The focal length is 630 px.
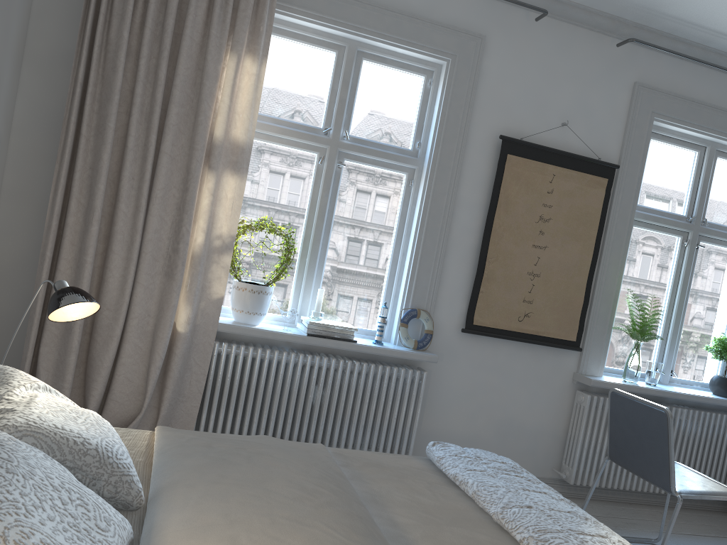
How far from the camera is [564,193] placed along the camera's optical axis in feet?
12.0

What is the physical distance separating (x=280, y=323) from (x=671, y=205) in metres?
2.62

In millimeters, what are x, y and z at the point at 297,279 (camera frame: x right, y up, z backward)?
(-365, 23, -3458)

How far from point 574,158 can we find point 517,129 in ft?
1.27

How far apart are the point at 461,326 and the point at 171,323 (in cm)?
162

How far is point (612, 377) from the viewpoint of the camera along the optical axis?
12.9ft

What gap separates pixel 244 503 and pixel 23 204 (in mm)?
2303

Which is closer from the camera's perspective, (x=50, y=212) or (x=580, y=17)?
(x=50, y=212)

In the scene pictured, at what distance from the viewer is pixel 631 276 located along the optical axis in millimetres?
4021

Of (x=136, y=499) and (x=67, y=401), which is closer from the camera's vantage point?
(x=136, y=499)

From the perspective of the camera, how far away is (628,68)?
3.76m

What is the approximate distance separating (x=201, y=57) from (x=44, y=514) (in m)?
2.46

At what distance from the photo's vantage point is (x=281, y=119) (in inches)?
133

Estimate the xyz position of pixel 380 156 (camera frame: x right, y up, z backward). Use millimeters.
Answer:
(93, 708, -3492)

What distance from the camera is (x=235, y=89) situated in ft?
9.75

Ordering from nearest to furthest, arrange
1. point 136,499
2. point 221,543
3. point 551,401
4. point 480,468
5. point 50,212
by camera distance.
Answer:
point 221,543
point 136,499
point 480,468
point 50,212
point 551,401

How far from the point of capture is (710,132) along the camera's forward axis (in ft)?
12.8

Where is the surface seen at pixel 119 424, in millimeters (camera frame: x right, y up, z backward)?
(-1130, -652, -2917)

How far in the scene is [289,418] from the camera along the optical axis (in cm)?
326

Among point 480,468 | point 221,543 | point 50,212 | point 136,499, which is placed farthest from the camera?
point 50,212

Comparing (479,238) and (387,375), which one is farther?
(479,238)

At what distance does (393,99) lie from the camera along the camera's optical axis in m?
3.54

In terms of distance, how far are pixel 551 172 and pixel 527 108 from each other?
0.39 meters
